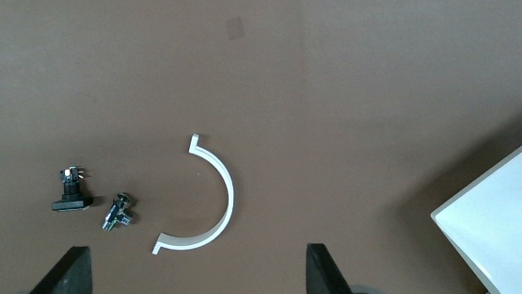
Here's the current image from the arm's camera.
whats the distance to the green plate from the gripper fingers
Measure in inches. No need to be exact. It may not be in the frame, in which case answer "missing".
missing

